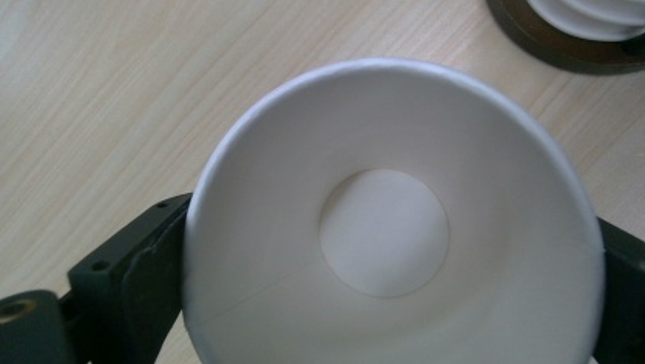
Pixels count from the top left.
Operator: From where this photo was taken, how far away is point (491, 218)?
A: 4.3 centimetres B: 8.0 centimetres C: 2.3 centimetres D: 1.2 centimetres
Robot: B
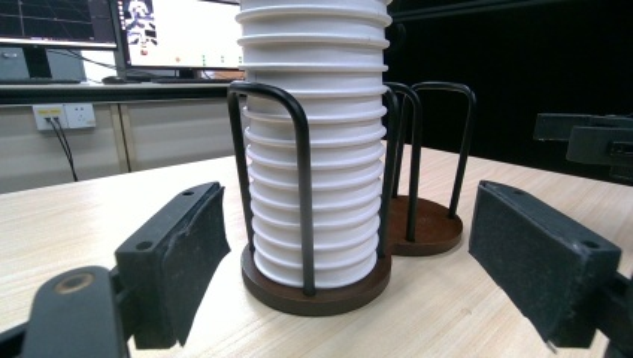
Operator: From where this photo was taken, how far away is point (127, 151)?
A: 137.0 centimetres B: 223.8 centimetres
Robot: A
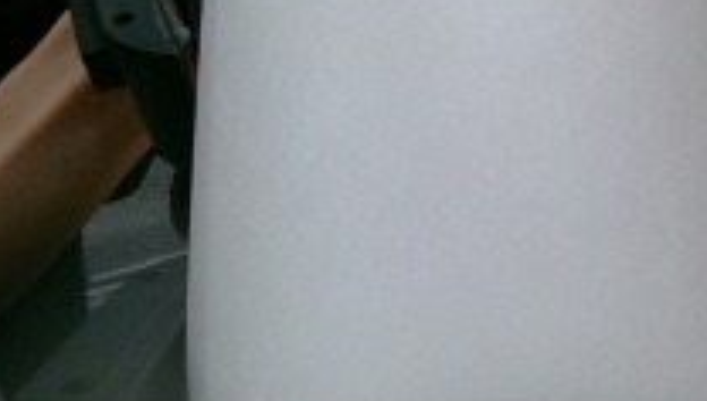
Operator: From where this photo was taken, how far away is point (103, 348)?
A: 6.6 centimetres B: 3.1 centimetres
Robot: A
